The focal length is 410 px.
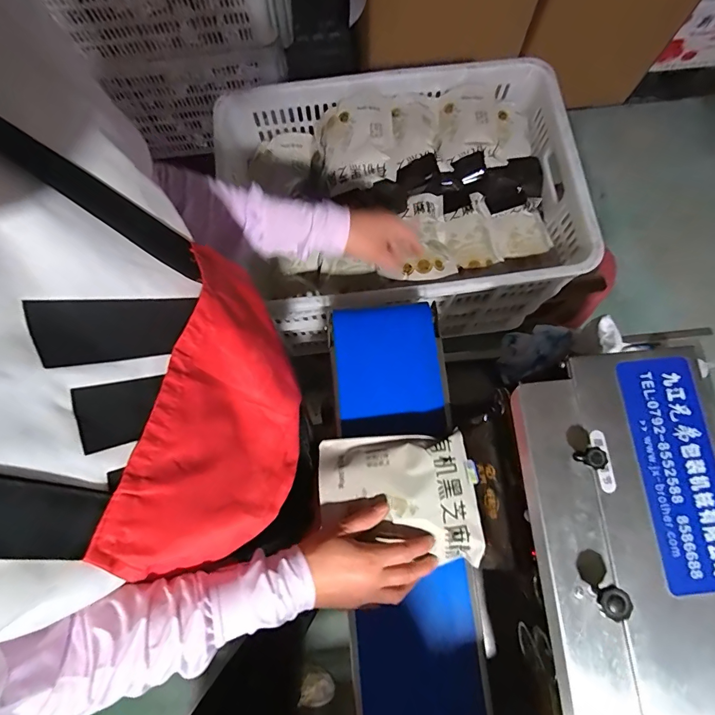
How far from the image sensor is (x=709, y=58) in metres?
1.380

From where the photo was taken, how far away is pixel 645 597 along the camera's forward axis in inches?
14.74

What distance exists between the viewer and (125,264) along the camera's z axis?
21.9 cm

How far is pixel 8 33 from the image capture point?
193 mm

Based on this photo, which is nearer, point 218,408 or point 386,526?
point 218,408

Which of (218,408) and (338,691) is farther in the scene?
(338,691)

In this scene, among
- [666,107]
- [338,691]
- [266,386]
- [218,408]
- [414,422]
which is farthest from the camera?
[666,107]

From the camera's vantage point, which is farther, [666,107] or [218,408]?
[666,107]

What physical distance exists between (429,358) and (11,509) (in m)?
0.461

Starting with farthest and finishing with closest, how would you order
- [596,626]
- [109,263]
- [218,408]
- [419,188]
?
[419,188] → [596,626] → [218,408] → [109,263]

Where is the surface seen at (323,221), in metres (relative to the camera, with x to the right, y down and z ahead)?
(-0.038, -0.150, 0.451)

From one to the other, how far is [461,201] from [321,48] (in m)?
1.373

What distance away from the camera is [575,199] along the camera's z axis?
2.242ft

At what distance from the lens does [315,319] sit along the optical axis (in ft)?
2.479

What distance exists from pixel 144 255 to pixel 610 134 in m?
1.853

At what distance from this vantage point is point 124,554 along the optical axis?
204 millimetres

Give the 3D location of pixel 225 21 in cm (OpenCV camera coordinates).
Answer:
(-33.4, -85.1, 104.2)

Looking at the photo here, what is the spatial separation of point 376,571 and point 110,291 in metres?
0.336

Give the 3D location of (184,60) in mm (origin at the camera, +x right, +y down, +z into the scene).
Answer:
(-475, -816, 1130)

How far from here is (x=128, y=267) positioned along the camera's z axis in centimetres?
22.1

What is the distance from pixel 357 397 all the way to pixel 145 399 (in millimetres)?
338

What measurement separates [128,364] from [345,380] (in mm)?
346

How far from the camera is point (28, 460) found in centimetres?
17.2
